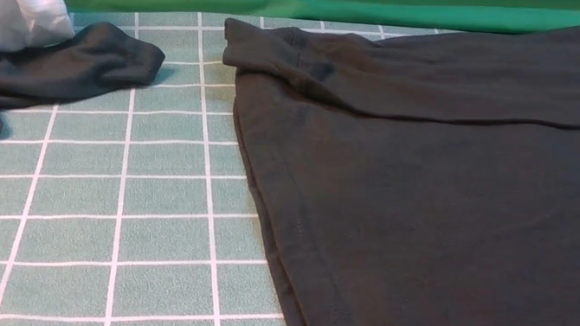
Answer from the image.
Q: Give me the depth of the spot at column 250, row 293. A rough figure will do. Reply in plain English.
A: About 36 centimeters from the camera.
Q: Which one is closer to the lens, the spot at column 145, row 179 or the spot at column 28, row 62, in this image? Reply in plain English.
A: The spot at column 145, row 179 is nearer.
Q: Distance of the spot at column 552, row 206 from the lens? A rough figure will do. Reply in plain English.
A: 45 centimeters, roughly.
